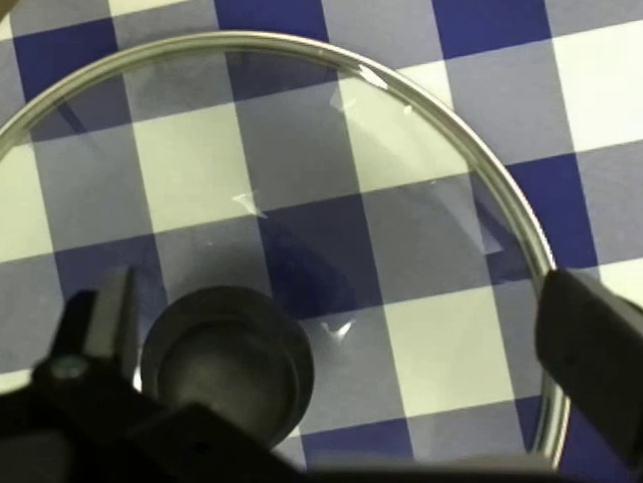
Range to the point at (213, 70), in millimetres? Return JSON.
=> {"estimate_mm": 278}
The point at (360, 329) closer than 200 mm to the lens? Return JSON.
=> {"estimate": false}
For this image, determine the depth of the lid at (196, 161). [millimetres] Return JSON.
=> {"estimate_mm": 281}
